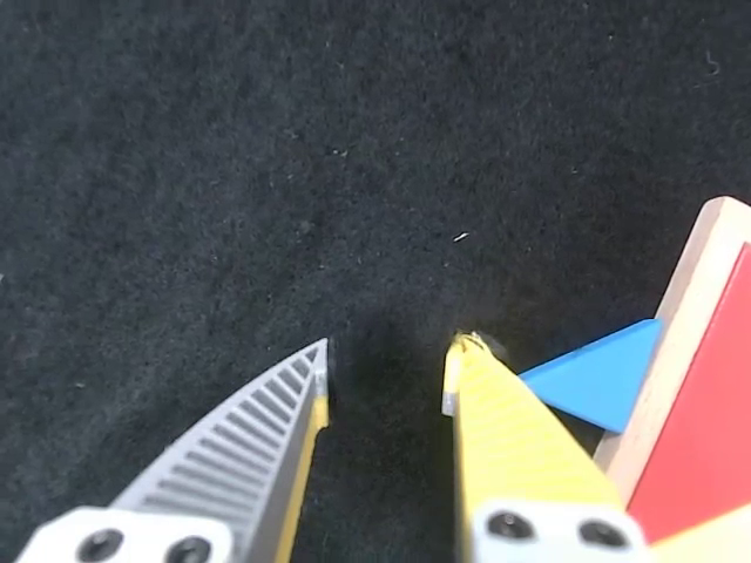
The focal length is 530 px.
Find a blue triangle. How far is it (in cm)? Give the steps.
Location: (593, 374)
Opposite edges: (588, 343), (624, 427)
Size in the image = sqrt((624 - 588)^2 + (427 - 343)^2) = 91 px
Actual size ≈ 2.5 cm
Distance = focal length * actual size / size in the image = 530 * 2.5 / 91 = 14.6 cm
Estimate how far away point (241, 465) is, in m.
0.088
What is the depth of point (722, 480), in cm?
14.8
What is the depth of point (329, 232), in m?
0.146
